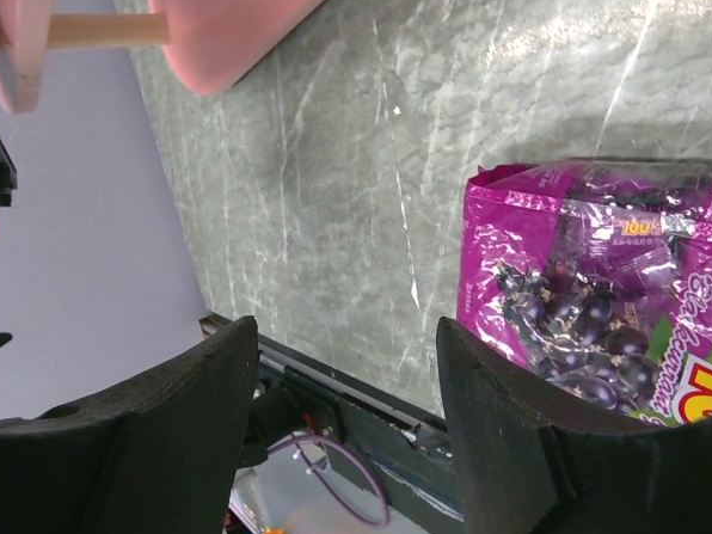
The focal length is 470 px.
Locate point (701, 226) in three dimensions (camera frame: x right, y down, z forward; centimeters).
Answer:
(12.3, -1.4, 16.4)

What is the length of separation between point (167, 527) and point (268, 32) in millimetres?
361

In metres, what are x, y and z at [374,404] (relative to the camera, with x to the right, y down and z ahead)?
(0.019, 0.143, 0.486)

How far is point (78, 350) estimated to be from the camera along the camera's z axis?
2.311 feet

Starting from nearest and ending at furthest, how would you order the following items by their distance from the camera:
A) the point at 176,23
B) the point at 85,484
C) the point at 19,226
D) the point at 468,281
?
the point at 85,484
the point at 468,281
the point at 176,23
the point at 19,226

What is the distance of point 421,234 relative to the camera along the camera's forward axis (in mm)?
349

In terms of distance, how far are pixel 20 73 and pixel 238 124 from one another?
0.727 feet

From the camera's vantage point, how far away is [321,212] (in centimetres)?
43.7

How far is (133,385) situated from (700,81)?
237 mm

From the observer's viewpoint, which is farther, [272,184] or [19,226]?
[19,226]

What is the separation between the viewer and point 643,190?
182 mm

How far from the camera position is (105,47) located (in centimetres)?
45.2

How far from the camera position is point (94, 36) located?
0.433 metres

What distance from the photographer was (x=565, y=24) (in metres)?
0.226

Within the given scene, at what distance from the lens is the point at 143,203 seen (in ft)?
2.424

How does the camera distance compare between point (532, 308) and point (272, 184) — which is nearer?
point (532, 308)

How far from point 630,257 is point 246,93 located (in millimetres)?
399

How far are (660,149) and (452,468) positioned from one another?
0.312 m

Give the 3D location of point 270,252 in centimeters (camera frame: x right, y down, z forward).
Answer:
(-9.8, -1.6, 54.3)

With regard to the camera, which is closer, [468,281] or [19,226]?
[468,281]

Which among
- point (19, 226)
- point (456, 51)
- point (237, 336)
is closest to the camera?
point (237, 336)

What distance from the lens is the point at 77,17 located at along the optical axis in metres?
0.419

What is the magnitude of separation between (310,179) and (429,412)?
23.8 cm
